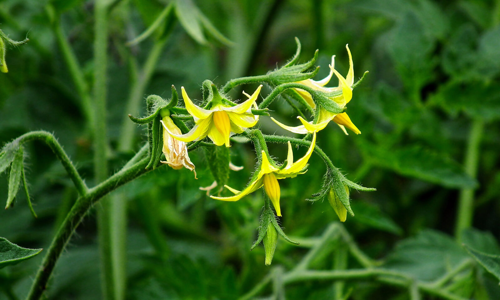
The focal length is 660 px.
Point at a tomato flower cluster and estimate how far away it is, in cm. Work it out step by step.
Position in the image: (244, 124)
Edge pixels: (130, 116), (360, 132)
Size in the image = sqrt((360 - 130)^2 + (132 - 116)^2) = 231 px
Real size ≈ 5.1 cm
Depth = focal length * real size / size in the image = 660 * 5.1 / 231 = 14.6 cm
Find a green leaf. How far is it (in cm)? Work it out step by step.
Position in the image: (421, 165)
Edge pixels: (363, 149), (476, 182)
Size in the image = sqrt((476 - 363)^2 + (182 - 149)^2) = 118 px
Real size ≈ 4.2 cm
Depth = focal length * real size / size in the image = 660 * 4.2 / 118 = 23.5 cm
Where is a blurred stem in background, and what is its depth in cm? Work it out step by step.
Position in the image: (472, 172)
Edge pixels: (459, 240), (478, 119)
Size in the image = sqrt((478 - 459)^2 + (240 - 119)^2) = 122 px
Real size ≈ 5.3 cm
Depth = focal length * real size / size in the image = 660 * 5.3 / 122 = 28.7 cm
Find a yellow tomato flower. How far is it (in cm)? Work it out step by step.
Position in the image: (273, 176)
Edge pixels: (214, 198), (315, 143)
Size in the image = sqrt((315 - 214)^2 + (198 - 143)^2) = 115 px
Real size ≈ 2.5 cm
Depth = focal length * real size / size in the image = 660 * 2.5 / 115 = 14.3 cm
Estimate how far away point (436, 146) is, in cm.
27.5
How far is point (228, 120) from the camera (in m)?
0.142
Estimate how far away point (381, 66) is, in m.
0.341
